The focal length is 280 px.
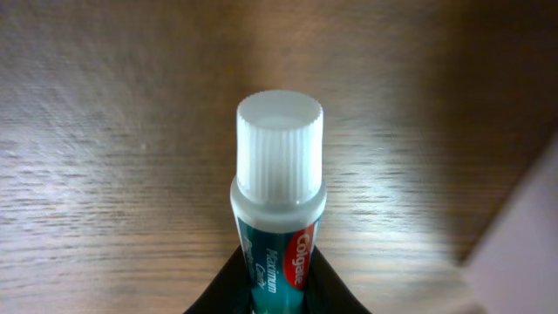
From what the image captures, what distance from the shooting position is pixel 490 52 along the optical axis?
0.239ft

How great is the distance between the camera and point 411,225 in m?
0.11

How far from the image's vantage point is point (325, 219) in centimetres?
10.4

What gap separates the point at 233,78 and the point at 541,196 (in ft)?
0.35

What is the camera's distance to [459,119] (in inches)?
3.29

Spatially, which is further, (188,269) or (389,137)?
(188,269)

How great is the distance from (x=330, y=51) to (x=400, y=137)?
0.115 ft

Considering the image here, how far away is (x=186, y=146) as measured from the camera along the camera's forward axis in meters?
0.08

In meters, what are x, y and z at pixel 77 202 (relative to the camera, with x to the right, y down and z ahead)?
(-0.067, 0.015, 0.092)

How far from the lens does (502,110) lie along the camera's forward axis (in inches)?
3.25

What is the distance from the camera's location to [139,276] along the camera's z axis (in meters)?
0.12

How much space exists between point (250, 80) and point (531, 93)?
8.0cm

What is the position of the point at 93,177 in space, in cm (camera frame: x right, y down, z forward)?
(-5.8, 0.6, 8.7)

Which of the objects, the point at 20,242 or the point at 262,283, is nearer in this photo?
the point at 262,283

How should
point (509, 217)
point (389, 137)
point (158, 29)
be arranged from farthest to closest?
1. point (509, 217)
2. point (389, 137)
3. point (158, 29)

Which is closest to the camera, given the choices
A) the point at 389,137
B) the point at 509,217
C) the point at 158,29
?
the point at 158,29

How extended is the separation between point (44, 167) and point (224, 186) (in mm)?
54

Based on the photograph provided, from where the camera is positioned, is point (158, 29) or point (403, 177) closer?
point (158, 29)

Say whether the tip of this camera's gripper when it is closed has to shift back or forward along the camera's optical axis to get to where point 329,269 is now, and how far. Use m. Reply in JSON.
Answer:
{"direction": "back", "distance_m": 0.023}

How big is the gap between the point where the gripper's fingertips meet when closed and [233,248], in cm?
2.3

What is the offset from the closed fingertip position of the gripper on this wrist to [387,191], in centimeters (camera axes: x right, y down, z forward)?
(3.8, -2.2, 0.3)

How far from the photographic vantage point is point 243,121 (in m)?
0.06

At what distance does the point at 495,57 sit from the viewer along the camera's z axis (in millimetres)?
74

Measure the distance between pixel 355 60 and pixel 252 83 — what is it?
0.088 ft

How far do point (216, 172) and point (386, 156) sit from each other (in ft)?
0.18

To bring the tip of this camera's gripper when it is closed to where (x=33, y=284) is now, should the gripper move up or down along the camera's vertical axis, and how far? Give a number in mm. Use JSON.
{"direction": "down", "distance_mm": 19}

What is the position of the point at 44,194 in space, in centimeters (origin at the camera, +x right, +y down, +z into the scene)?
(-7.5, 1.2, 9.0)
